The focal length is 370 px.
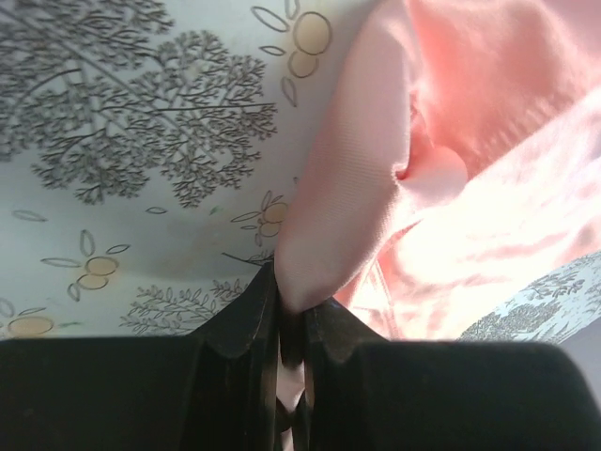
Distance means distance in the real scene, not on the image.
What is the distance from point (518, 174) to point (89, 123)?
17.4 centimetres

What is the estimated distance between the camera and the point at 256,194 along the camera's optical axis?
0.123 m

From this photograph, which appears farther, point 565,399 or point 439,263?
point 439,263

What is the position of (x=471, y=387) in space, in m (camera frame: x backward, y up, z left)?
(-0.031, -0.013, -0.015)

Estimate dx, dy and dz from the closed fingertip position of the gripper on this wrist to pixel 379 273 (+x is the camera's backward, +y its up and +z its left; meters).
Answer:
(-0.040, -0.005, -0.046)

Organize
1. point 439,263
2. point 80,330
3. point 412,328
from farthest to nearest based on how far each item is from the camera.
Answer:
1. point 412,328
2. point 439,263
3. point 80,330

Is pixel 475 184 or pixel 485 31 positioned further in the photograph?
pixel 475 184

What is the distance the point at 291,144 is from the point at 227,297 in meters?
0.074

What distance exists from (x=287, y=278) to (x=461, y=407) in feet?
0.306

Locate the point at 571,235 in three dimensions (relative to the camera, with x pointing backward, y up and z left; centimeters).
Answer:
(-24.5, -0.4, -18.8)

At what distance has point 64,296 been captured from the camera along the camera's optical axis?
0.406 ft

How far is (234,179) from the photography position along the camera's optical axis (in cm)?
11.6

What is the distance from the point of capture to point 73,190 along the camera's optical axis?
0.099 m

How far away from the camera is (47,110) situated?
8.4cm

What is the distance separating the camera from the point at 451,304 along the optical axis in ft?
0.821

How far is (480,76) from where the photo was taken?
125mm

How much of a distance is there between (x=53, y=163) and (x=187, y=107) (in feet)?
0.119

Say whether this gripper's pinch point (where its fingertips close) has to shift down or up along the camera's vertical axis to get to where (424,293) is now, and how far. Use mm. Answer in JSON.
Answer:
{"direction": "down", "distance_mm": 21}

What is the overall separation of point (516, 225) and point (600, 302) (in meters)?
0.303

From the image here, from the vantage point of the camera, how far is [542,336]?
16.52 inches

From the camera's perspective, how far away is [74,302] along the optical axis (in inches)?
5.00

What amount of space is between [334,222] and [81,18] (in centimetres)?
8.5

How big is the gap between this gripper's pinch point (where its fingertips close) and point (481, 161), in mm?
93

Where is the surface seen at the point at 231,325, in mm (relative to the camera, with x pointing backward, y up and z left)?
(-85, -22, 14)

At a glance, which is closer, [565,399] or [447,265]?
[565,399]

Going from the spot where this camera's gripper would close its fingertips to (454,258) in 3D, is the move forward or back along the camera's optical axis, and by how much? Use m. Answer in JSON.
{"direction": "forward", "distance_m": 0.058}

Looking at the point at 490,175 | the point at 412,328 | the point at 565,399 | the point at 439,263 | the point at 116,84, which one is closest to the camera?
the point at 565,399
